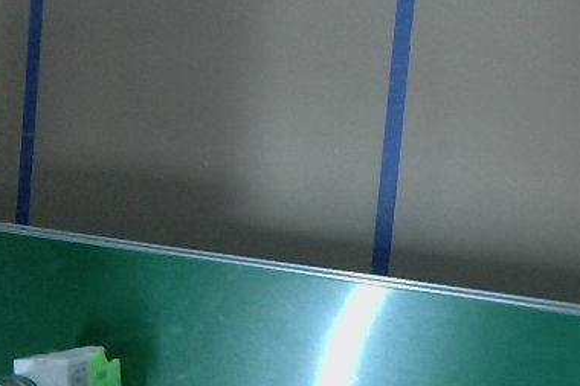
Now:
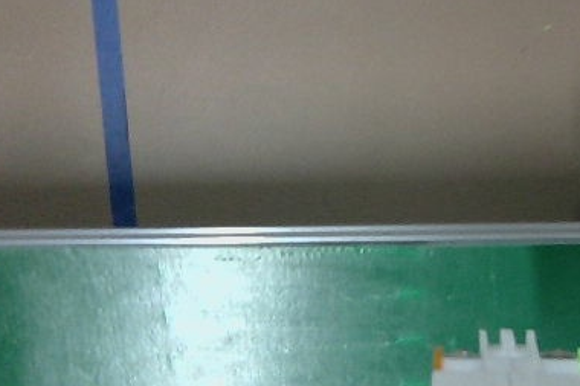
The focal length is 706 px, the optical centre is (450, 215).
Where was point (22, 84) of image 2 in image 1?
[327, 168]
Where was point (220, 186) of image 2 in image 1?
[452, 261]
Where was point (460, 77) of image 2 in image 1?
out of view
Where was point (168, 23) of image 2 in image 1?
[437, 139]
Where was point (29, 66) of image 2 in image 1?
[335, 157]
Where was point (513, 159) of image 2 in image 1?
out of view
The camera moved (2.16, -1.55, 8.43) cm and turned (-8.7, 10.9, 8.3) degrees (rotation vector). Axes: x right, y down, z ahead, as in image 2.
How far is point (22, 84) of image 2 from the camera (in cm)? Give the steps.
Same point in image 1: (327, 168)
Lens distortion: small
With the camera's turn undone = (327, 168) rotated by (8.7, -10.9, -8.3) degrees = (164, 83)
Shift in x = 164 - 22 = 142 px
Pixels from centre = 164 - 450 = -286 px
Depth = (focal length * move right - pixels from centre * move ahead) / shift = (706 * 2.16 - (-286) * 8.43) / 142 = (1524.96 - (-2410.98)) / 142 = 3935.94 / 142 = 27.7 cm
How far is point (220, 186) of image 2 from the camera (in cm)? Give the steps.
Same point in image 1: (452, 261)
Lens distortion: small
With the camera's turn undone = (452, 261) rotated by (8.7, -10.9, -8.3) degrees = (315, 163)
Shift in x = 315 - 220 = 95 px
Pixels from centre = 315 - 450 = -135 px
Depth = (focal length * move right - pixels from centre * move ahead) / shift = (706 * 2.16 - (-135) * 8.43) / 95 = (1524.96 - (-1138.05)) / 95 = 2663.01 / 95 = 28.0 cm
